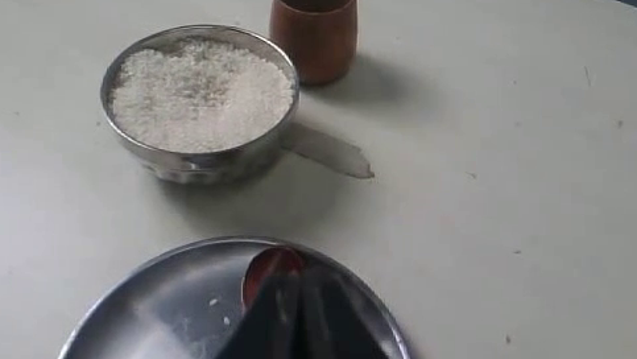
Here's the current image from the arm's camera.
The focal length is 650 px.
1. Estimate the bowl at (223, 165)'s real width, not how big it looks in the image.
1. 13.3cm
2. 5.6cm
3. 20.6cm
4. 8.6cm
1
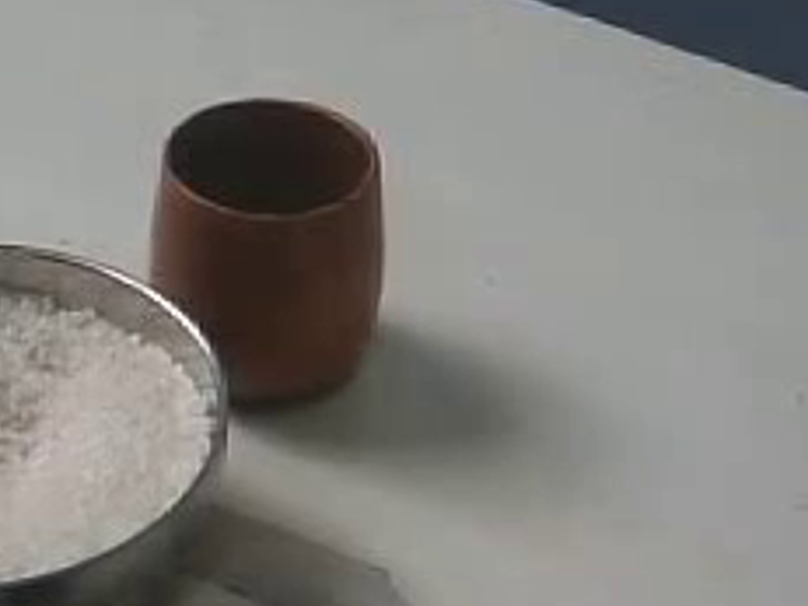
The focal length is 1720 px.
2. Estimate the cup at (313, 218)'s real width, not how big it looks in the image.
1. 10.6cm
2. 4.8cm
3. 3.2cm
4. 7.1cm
4
